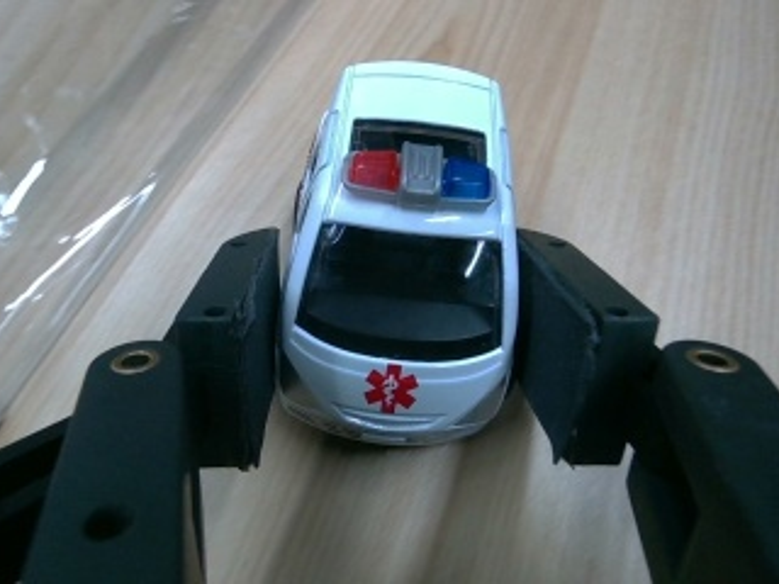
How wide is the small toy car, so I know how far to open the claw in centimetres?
3.7 cm
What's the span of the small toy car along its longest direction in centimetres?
7.1 cm
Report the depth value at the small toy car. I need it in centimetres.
8.8 cm
